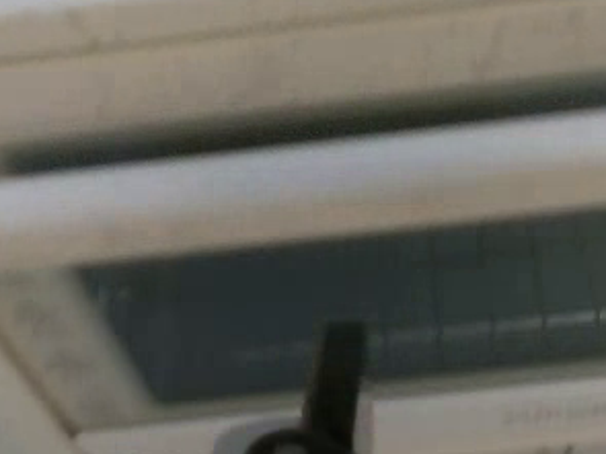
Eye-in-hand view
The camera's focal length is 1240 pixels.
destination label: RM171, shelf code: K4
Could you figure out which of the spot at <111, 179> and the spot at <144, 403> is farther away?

the spot at <144, 403>

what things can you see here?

there's a pale appliance-like front with a long bar, a dark glassy panel, and a black object at the bottom edge.

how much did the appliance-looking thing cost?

can't tell from a photo

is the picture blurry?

yes, it's pretty blurry.

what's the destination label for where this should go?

the destination label is RM171.

